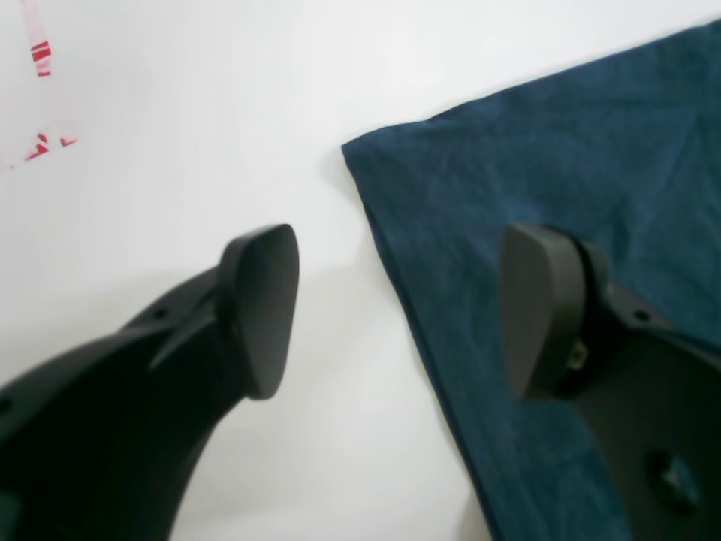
Measured from the camera, is the t-shirt at pixel [671, 151] farther than the spot at pixel [76, 472]? (Y/N)
Y

Measured from the camera, is the spot at pixel [360, 325] farther than the spot at pixel [35, 294]? (Y/N)
N

Measured from the camera, is the spot at pixel [579, 337] farther than the spot at pixel [134, 181]? (Y/N)
N

